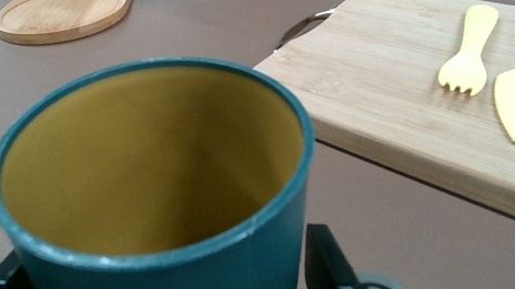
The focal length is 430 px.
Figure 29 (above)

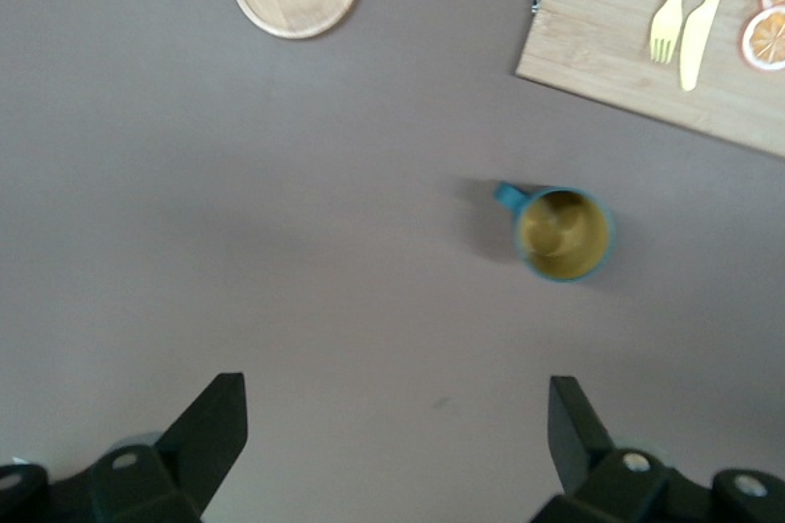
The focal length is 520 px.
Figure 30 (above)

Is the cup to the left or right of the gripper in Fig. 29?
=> left
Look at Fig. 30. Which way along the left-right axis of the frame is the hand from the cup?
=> left
